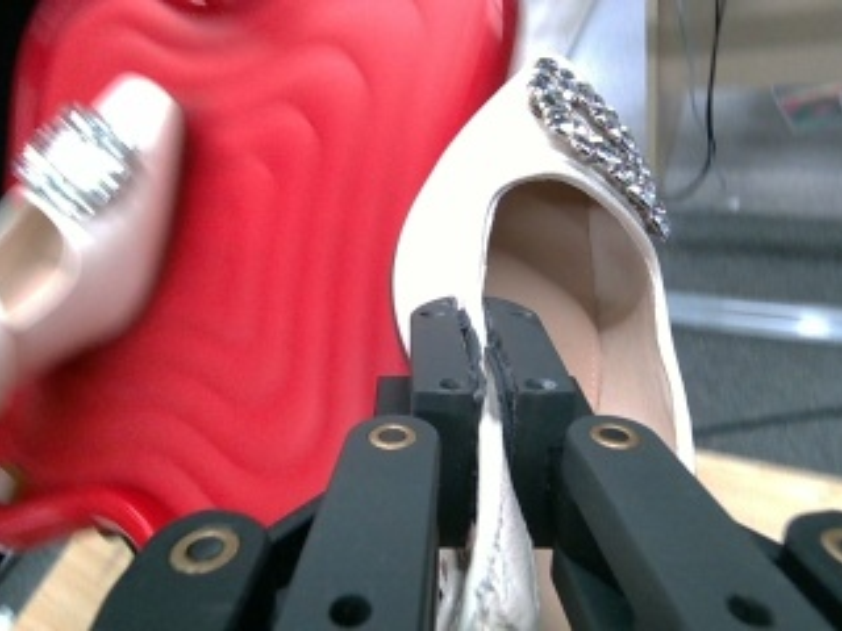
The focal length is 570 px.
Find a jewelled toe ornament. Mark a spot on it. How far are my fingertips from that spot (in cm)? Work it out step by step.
Where the fingertips would meet: pixel (467, 348), depth ≈ 11.2 cm
Jewelled toe ornament: pixel (72, 166), depth ≈ 23.8 cm
Ahead = object depth − fingertip depth = 23.8 − 11.2 = 12.6 cm
Right of the fingertips ≈ -15.6 cm
Down from the fingertips ≈ -6.9 cm
Straight-line distance = √(ahead² + right² + down²) = √(12.6² + (-15.6)² + (-6.9)²) = 21.2 cm
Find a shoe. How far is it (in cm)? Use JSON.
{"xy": [522, 164], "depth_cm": 13.5}
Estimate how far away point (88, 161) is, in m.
0.236
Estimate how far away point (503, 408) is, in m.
0.086
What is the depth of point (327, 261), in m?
0.228
